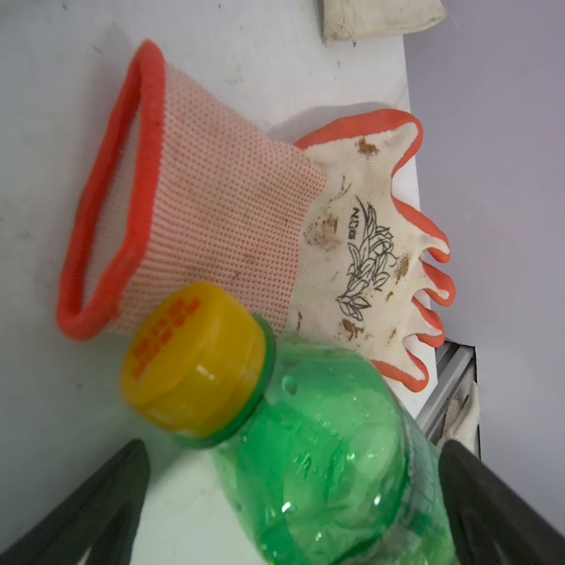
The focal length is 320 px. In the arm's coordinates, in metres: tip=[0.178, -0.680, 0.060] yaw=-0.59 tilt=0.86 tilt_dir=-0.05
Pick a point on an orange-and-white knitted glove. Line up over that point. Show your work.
Orange-and-white knitted glove: at (245, 210)
Where the gripper would land: (227, 419)
Gap right in the picture ≈ -0.004 m
Gap up in the picture ≈ 0.069 m
Picture right, in the arm's axes = (cos(yaw), sin(yaw)) = (cos(-0.59), sin(-0.59)) = (0.831, -0.556)
Picture up, in the arm's axes = (-sin(yaw), cos(yaw)) = (0.556, 0.831)
Move = gap right × picture right + gap up × picture up = -0.004 × (0.831, -0.556) + 0.069 × (0.556, 0.831) = (0.035, 0.060) m
Target = tip + move = (0.178, -0.680) + (0.035, 0.060) = (0.213, -0.620) m
Distance to move = √(0.035² + 0.060²) = 0.069 m
Lined up already (within 0.02 m)? 0.069 ≥ 0.02, so no
